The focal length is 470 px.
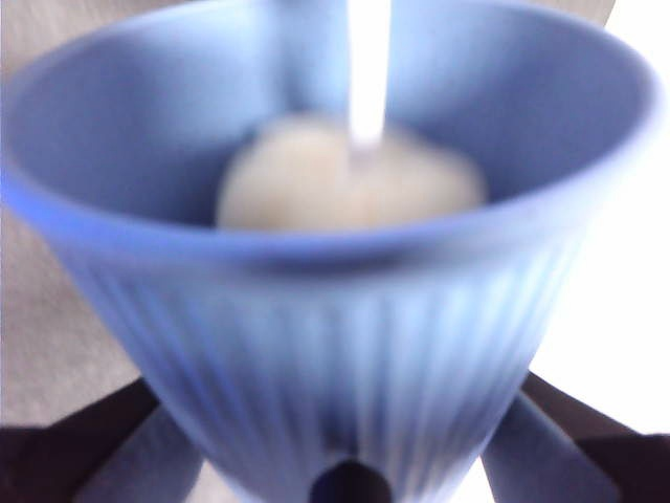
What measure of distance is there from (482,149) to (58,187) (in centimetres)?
8.2

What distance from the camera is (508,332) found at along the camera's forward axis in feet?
0.204

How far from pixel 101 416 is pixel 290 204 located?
0.055 metres

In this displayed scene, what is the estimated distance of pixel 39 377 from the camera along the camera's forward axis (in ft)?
0.696

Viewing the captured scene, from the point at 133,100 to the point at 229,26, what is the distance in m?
0.026

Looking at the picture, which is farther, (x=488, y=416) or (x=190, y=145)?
(x=190, y=145)

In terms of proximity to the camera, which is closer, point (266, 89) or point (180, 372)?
point (180, 372)

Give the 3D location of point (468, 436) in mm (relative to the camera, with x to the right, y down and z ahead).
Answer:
(21, 31, 79)

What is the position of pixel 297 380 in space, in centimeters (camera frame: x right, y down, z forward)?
(-0.6, 1.7, 6.0)

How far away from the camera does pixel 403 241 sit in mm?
48

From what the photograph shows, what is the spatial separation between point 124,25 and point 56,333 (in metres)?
0.168

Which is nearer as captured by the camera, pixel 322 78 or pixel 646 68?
pixel 646 68

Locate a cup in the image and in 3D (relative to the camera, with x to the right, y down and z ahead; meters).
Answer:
[351, 189], at (0.002, -0.014, 0.106)

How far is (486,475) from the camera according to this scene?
0.356 feet

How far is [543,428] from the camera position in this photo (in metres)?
0.085

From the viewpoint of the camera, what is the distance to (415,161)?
0.109m

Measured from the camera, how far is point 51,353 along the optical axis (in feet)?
0.695

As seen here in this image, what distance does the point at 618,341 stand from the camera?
0.585 metres
